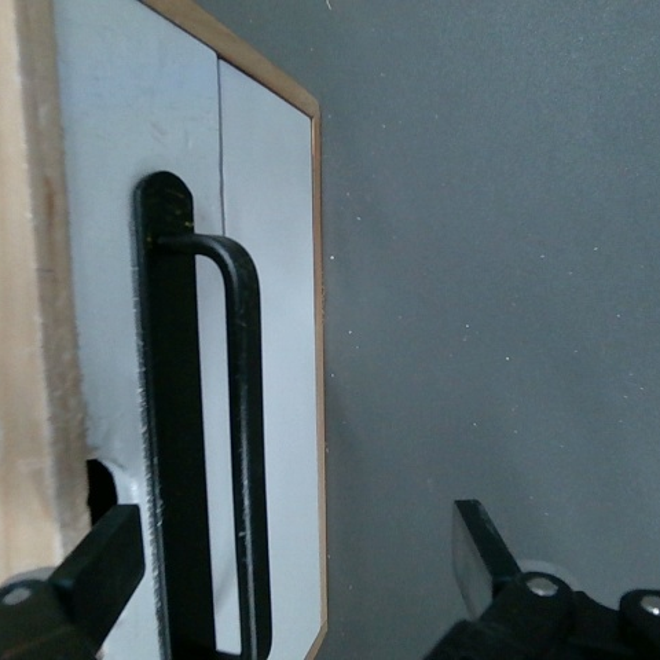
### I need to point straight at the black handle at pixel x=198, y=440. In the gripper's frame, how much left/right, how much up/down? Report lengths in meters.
Left by 0.040 m, up by 0.020 m

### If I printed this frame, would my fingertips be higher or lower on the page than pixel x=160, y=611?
Higher

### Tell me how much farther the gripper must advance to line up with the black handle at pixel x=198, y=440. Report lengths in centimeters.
~3.6 cm

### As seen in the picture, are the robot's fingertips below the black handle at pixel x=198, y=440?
Yes

